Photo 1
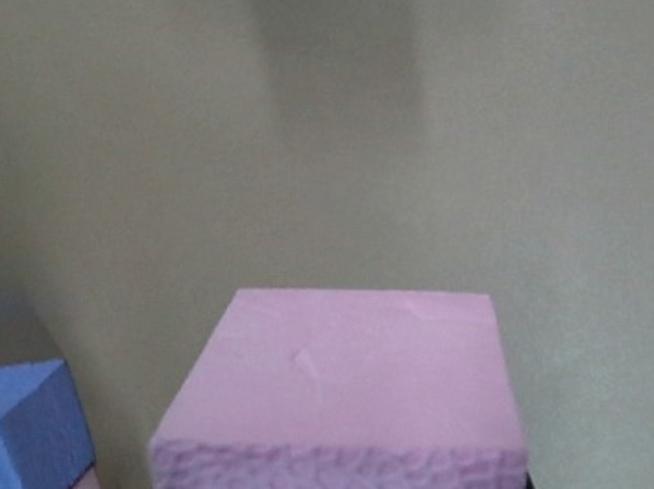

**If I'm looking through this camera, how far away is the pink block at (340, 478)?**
around 11.3 cm

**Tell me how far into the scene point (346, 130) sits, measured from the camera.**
around 32.5 cm

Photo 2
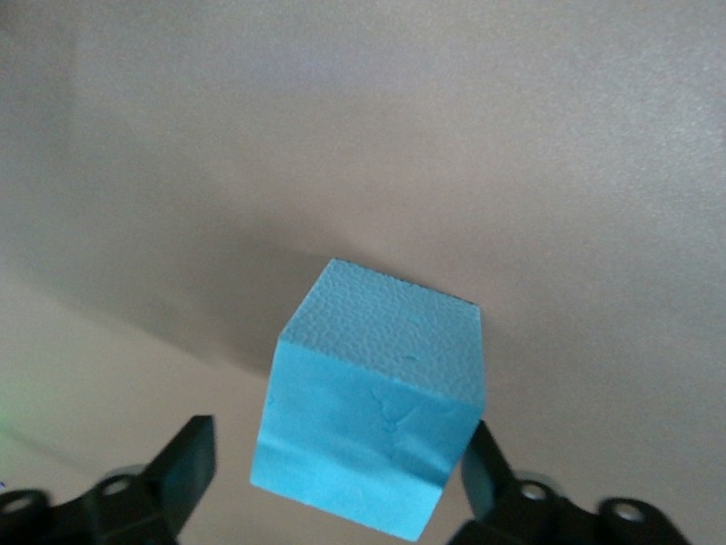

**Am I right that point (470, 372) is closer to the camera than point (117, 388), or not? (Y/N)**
Y

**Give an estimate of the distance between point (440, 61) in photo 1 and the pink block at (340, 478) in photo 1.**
around 23.1 cm

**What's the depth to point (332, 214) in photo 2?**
around 16.1 cm

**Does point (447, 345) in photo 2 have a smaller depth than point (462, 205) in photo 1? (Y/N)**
Y

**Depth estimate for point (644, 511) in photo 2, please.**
around 9.6 cm

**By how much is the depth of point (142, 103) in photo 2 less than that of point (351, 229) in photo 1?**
18.3 cm

